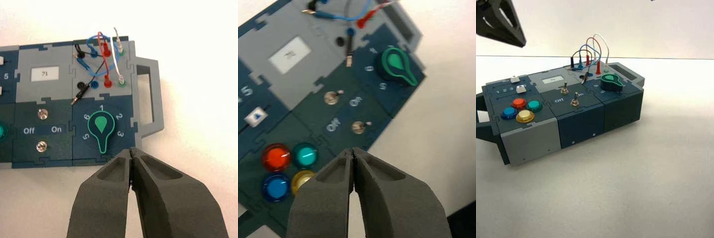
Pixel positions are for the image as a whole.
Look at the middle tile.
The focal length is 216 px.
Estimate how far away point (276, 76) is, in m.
0.26
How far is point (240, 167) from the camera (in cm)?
23.1
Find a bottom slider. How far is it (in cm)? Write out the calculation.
Position in the image: (257, 117)
Endpoints: (248, 124), (263, 110)
Size in pixels = √((263 − 248)² + (124 − 110)²) = 21 px
Actual size ≈ 2.1 cm
Distance from the camera = focal length × actual size / size in pixels = 216 × 2.1 / 21 = 21.6 cm
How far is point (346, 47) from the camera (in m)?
0.29
